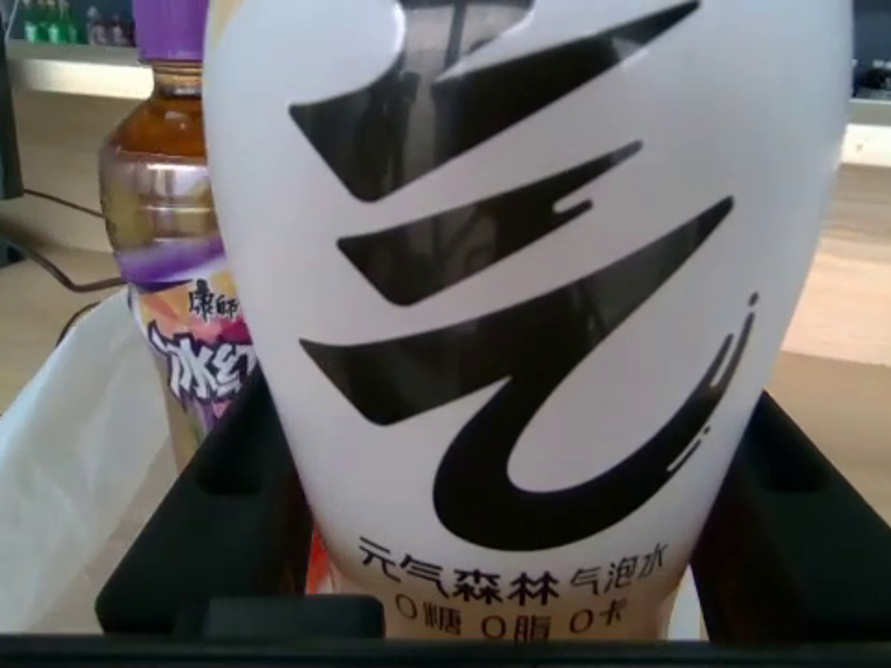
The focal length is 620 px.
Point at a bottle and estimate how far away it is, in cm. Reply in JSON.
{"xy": [518, 286], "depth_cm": 5.5}
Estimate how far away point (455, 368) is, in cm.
6.0
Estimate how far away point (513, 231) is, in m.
0.05
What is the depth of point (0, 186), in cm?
36.1
